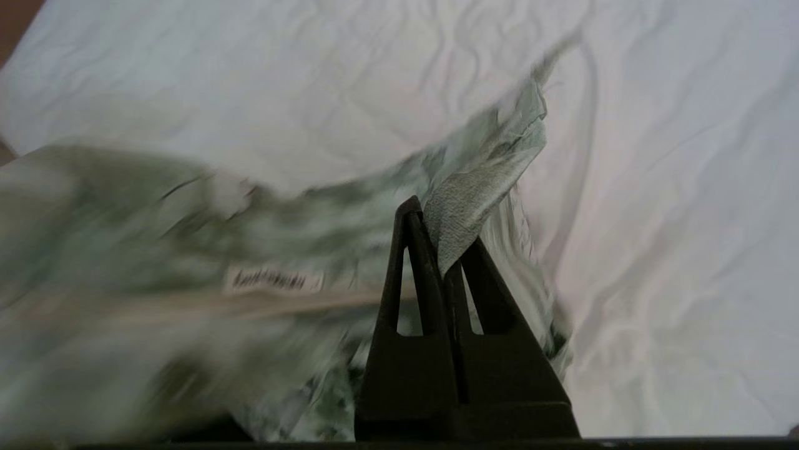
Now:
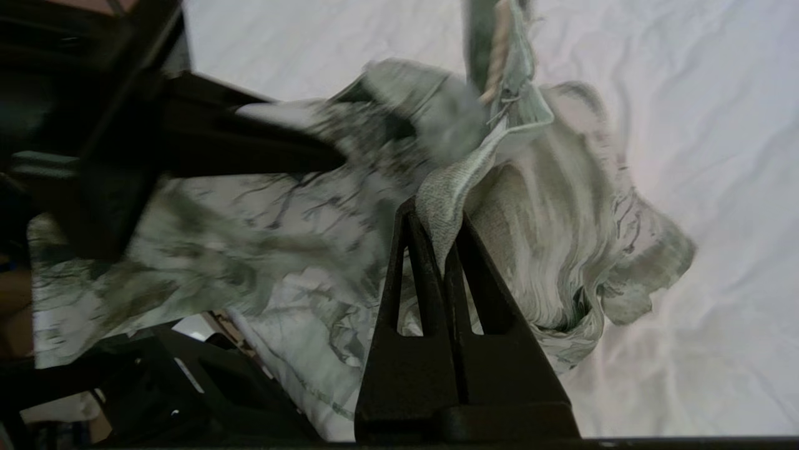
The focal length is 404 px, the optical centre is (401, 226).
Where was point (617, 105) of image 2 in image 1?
[579, 72]
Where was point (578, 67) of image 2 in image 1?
[538, 27]
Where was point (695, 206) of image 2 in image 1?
[670, 188]
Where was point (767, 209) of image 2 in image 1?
[750, 188]
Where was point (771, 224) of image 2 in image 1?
[755, 206]
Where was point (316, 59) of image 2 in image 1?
[236, 31]
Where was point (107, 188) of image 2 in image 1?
out of view
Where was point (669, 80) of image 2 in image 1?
[638, 40]
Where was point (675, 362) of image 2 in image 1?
[652, 364]
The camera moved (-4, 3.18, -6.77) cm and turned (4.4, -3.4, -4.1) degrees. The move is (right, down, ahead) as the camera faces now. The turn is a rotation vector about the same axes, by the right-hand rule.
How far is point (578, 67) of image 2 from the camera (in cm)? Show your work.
Match in image 1: (538, 27)
Lens distortion: small
With the camera's turn undone = (538, 27) rotated by (-4.4, 3.4, 4.1) degrees = (573, 71)
Disparity in x = 573 - 578 = -5 px, too small to triangulate
Depth by eye ~ 49.9 cm
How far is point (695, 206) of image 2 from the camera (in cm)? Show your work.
Match in image 1: (670, 188)
Lens distortion: small
With the camera's turn undone = (670, 188) rotated by (-4.4, 3.4, 4.1) degrees = (706, 239)
Disparity in y = 239 - 206 = 33 px
Pixels from centre = 239 - 226 = 13 px
Depth = (focal length * move down - pixels from centre * move ahead) / disparity = (404 * 3.18 - 13 * (-6.77)) / 33 = (1284.72 - (-88.01)) / 33 = 1372.73 / 33 = 41.6 cm
